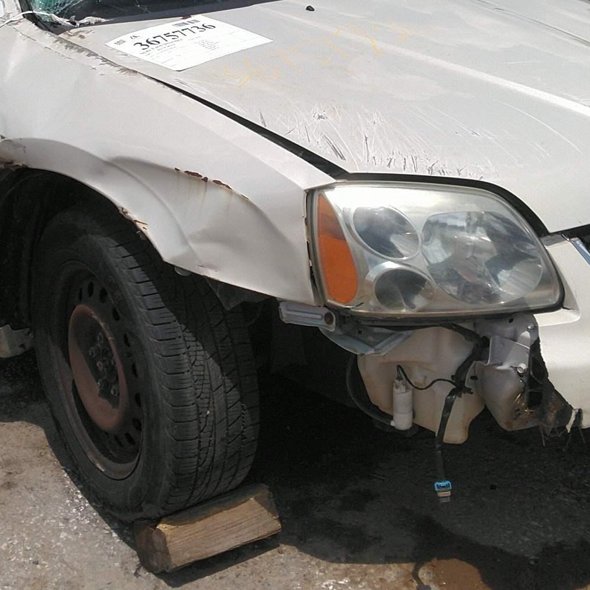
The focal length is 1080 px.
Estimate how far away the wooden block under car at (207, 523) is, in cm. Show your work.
Edges: (137, 553), (275, 504)
Physical size ≈ 32.9 cm
Size in the image = √((275 − 137)² + (553 − 504)²) = 146 px
Distance from the camera = focal length × physical size ÷ size in the image = 1080 × 32.9 ÷ 146 = 243.4 cm
